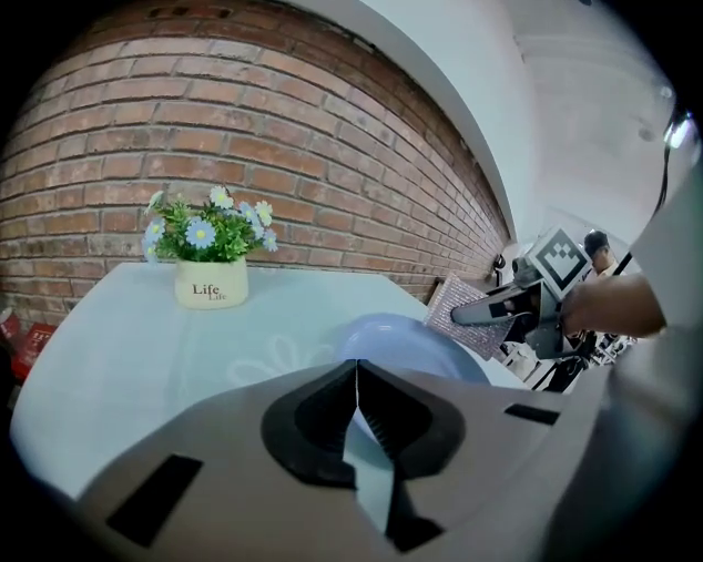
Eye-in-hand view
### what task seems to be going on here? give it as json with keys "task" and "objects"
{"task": "possibly cleaning or wiping a plate with a cloth or sponge", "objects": ["blue plate", "greyish textured cloth or sponge"]}

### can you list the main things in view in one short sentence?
there's a potted plant with daisy-like flowers, a round bluish plate, a pale table, a greyish textured pad held by a gripper, and another gripper in front.

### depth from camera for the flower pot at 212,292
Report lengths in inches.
approximately 8.1in

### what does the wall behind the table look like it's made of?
reddish bricks

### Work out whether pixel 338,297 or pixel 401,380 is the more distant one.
pixel 338,297

